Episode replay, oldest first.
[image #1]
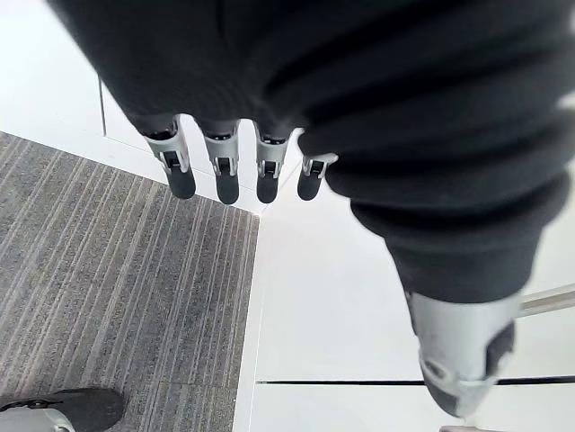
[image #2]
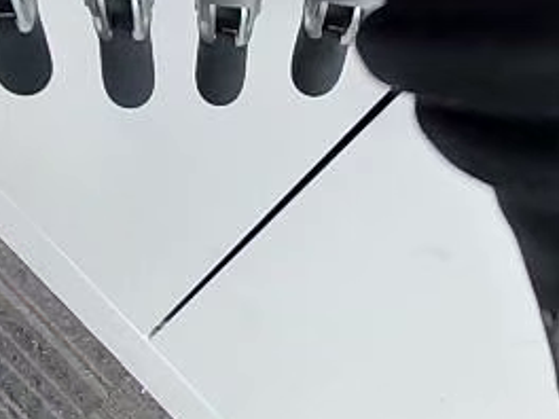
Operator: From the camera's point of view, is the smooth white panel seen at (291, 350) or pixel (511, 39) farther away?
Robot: The smooth white panel seen at (291, 350).
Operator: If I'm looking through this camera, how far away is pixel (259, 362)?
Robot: Approximately 0.482 m.
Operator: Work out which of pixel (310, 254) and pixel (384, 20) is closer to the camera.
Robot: Pixel (384, 20).
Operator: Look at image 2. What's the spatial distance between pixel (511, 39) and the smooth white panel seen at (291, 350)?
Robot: Approximately 0.395 m.
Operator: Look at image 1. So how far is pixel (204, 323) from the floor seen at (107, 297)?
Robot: Approximately 0.201 m.
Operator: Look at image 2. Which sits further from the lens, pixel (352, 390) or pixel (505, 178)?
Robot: Pixel (352, 390).
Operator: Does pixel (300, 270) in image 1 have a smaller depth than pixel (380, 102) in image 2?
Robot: No.
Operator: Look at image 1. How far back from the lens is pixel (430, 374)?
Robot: Approximately 0.090 m.
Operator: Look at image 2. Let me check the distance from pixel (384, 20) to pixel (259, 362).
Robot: Approximately 0.432 m.
